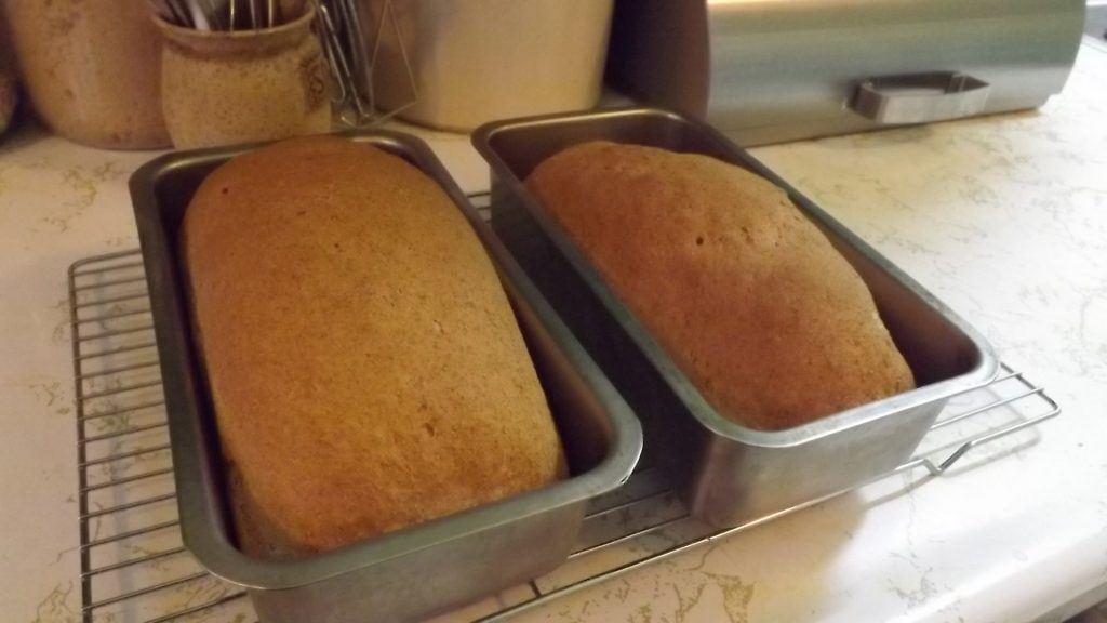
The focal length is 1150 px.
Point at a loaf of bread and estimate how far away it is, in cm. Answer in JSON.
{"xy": [355, 350], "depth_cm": 46.6}
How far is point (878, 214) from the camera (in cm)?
74.5
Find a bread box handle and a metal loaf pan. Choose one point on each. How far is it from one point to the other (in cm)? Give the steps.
Bread box handle: at (920, 97), depth ≈ 77.8 cm
Metal loaf pan: at (654, 380), depth ≈ 49.3 cm
Difference in the image plane ≈ 26.8 cm
Depth difference = 77.8 - 49.3 = 28.5 cm
Distance = √(difference in the image plane² + depth difference²) = √(26.8² + 28.5²) = 39.1 cm
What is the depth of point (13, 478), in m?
0.496
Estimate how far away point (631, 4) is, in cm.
79.7
